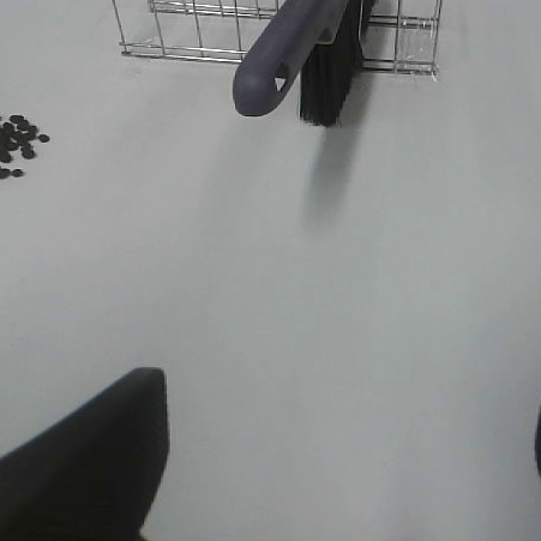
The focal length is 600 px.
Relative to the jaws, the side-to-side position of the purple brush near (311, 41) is 21 mm left.
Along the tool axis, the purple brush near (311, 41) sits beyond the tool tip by 324 mm.
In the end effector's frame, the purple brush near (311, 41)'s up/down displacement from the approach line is 62 mm up.
